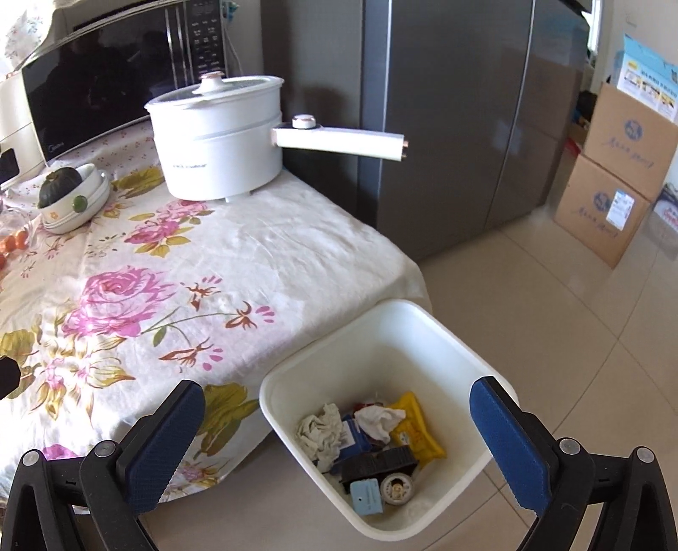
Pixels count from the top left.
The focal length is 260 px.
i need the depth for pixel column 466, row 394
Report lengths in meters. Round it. The range from the camera to pixel column 466, row 394 is 0.35m.
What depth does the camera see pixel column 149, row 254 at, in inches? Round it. The z-distance from the camera to pixel column 149, row 254 is 15in.
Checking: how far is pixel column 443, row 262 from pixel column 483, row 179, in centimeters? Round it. Measured in 3D, the distance from pixel column 443, row 262 to pixel column 483, row 179 is 25cm.
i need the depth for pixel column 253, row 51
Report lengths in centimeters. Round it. Pixel column 253, row 51 lies at roughly 70cm from the camera.
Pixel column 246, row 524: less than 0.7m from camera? yes
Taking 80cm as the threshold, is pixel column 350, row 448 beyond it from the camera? no
